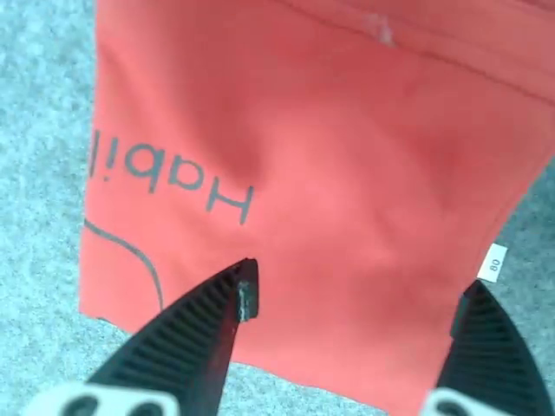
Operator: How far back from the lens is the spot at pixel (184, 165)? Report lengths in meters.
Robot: Around 0.149 m.
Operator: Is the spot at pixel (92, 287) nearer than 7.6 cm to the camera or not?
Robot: No.
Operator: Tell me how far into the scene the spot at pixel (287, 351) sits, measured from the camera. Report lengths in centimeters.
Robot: That's 17.7 cm.
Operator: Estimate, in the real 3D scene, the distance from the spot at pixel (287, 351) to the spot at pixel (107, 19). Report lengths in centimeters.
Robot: Around 15.1 cm, point to point.
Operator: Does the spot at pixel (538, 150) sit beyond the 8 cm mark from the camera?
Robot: Yes.
